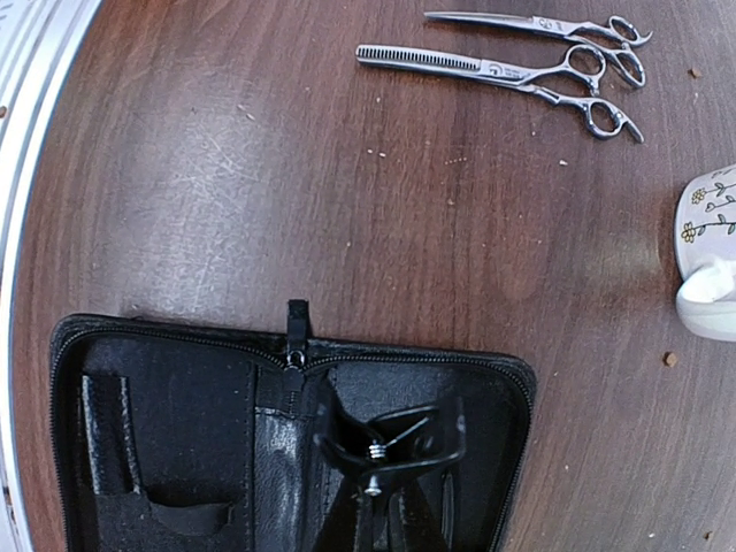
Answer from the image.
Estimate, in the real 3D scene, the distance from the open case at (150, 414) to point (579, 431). Around 206 millimetres.
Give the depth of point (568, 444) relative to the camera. Estimated at 173 millimetres.
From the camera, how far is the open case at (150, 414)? Close to 137 millimetres.
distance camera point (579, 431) Roughly 174 millimetres from the viewpoint.
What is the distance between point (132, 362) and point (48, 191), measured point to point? Somewhere around 117 millimetres.
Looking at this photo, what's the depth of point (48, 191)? Depth: 159 millimetres.
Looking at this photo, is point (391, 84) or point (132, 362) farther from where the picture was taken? The more distant is point (391, 84).
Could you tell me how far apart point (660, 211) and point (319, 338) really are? approx 203 millimetres
